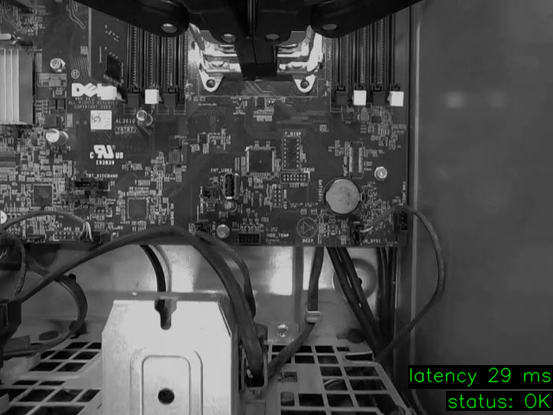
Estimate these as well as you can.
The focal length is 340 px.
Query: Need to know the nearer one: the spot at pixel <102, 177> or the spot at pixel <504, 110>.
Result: the spot at pixel <504, 110>
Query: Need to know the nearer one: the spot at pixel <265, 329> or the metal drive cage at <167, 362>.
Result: the metal drive cage at <167, 362>
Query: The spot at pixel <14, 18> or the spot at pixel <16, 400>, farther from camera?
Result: the spot at pixel <14, 18>
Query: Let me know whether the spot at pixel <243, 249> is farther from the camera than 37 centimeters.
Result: no
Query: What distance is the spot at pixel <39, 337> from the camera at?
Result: 21.6 centimeters
